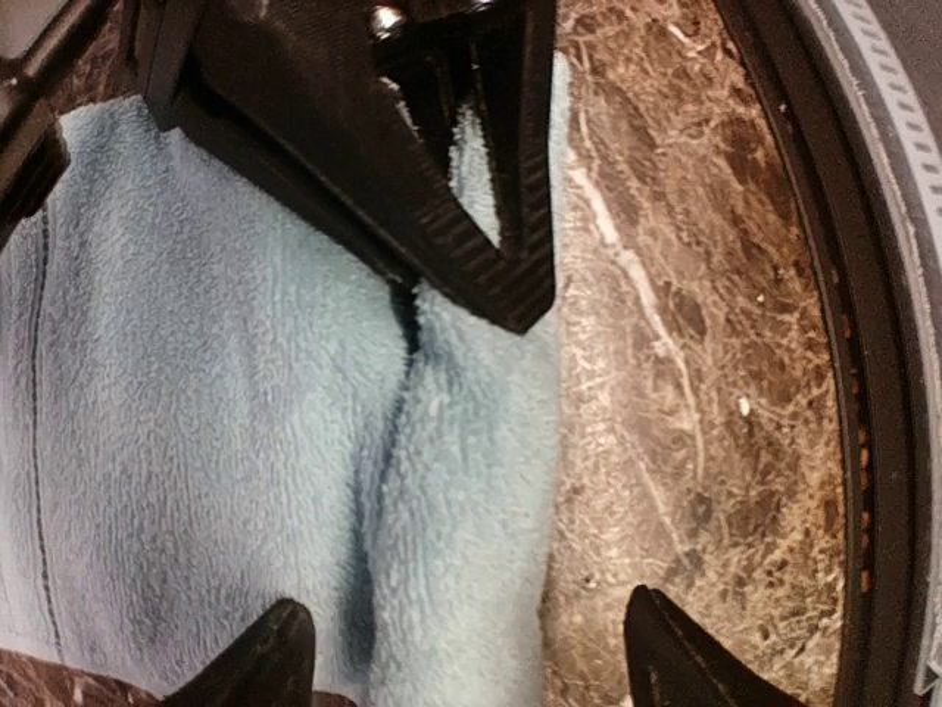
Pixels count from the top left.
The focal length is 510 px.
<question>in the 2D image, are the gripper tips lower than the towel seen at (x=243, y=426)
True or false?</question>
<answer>True</answer>
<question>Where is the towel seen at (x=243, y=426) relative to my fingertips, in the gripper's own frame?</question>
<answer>Left 48 millimetres, then up 32 millimetres, then forward 23 millimetres</answer>
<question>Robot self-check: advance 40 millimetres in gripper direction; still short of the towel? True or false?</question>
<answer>False</answer>
